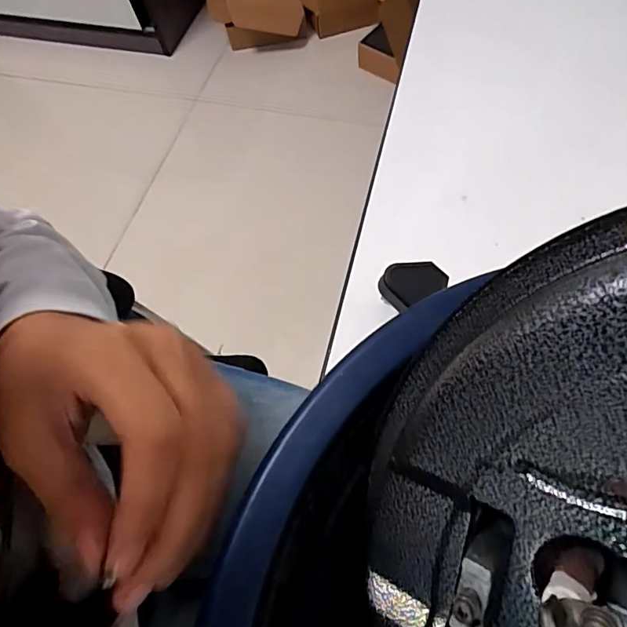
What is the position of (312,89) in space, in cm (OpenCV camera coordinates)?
(-0.1, -71.9, 148.0)

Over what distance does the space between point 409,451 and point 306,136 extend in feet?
4.396

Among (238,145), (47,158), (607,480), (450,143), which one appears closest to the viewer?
(607,480)

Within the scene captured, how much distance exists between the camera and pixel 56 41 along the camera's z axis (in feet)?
4.846

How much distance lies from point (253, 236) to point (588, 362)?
5.292 ft

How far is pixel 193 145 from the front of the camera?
1516 millimetres

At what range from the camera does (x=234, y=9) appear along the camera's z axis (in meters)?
1.315

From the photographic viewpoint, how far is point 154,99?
145.2 cm

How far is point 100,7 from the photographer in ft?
4.528

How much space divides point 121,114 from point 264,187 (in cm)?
49.3

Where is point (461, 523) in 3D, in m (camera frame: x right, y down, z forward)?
(0.045, 0.063, 0.147)

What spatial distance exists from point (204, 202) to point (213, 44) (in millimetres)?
498

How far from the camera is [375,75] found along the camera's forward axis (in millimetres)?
1369

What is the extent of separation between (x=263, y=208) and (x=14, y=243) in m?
1.322

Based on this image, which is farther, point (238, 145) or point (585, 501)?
point (238, 145)

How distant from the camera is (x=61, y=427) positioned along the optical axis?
0.583 feet

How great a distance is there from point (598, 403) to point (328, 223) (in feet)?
4.990

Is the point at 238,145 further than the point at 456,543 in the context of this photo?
Yes

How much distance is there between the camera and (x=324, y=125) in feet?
4.322

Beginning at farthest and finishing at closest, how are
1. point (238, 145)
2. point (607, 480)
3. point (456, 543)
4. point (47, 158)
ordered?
point (47, 158) → point (238, 145) → point (456, 543) → point (607, 480)

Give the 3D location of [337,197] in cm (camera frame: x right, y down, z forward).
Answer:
(8.2, -37.9, 151.8)

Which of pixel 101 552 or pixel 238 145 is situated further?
pixel 238 145

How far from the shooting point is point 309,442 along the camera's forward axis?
0.567 feet
